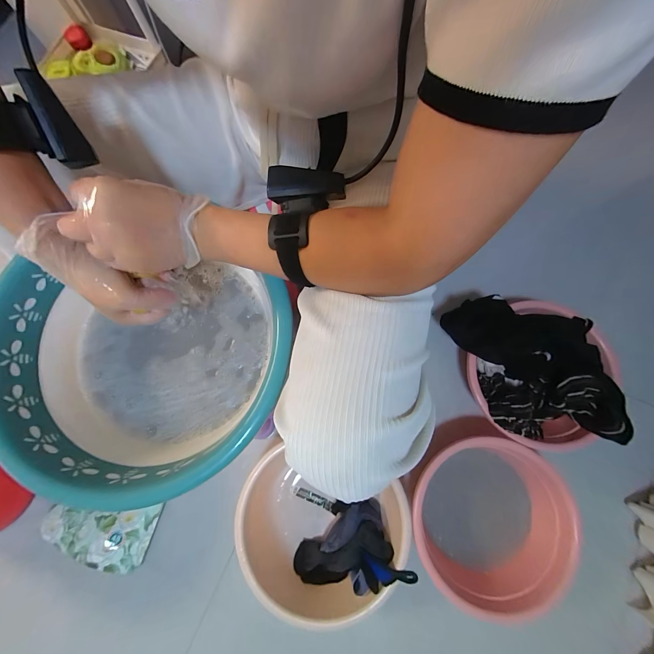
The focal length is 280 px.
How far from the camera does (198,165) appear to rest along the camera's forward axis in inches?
15.52

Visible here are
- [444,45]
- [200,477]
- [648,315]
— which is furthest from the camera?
[648,315]

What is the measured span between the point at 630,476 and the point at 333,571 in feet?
2.35

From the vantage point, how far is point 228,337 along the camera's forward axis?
1.372ft

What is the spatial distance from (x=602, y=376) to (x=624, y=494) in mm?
338

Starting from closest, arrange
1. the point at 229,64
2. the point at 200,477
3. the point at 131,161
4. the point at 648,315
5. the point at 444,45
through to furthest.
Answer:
the point at 444,45 < the point at 229,64 < the point at 200,477 < the point at 131,161 < the point at 648,315

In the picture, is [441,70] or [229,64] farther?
[229,64]

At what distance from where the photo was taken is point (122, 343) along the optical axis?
1.383ft

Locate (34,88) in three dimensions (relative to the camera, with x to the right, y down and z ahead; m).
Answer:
(-0.250, -0.204, 0.239)

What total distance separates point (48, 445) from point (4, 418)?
5.4cm

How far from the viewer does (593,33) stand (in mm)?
96

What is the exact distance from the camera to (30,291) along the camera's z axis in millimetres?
364

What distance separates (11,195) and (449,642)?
122.2 centimetres

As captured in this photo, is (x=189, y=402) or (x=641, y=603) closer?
(x=189, y=402)

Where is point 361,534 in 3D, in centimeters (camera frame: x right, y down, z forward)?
(6.8, 40.9, 55.1)

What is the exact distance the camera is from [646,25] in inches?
3.64

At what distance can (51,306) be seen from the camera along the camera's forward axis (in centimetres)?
39.0

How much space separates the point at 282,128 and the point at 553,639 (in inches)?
46.69

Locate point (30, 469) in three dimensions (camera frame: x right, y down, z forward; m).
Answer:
(-0.320, 0.154, 0.302)

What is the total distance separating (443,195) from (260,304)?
32.1 cm

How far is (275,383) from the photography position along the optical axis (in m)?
0.32

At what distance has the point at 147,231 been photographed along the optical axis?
9.41 inches
